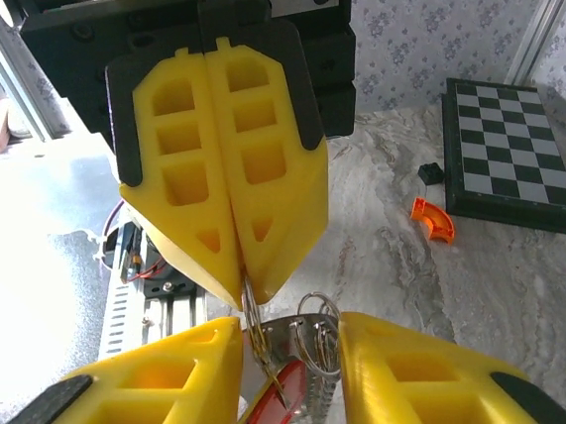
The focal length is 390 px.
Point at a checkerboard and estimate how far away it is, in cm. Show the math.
Location: (507, 175)
Edge pixels: (445, 155), (559, 155)
Apparent size = 559 - 445 = 114 px
Real size ≈ 18.6 cm
Depth = focal length * real size / apparent size = 390 * 18.6 / 114 = 63.6 cm
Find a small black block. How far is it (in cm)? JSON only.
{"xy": [429, 171], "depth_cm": 65.9}
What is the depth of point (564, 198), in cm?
57.7
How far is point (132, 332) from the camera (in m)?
0.488
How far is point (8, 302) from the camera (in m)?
0.517
